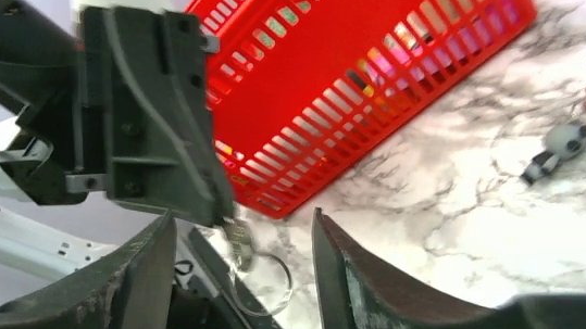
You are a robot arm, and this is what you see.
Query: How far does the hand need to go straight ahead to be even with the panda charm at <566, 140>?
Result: 134mm forward.
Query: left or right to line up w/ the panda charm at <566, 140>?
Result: Looks like right.
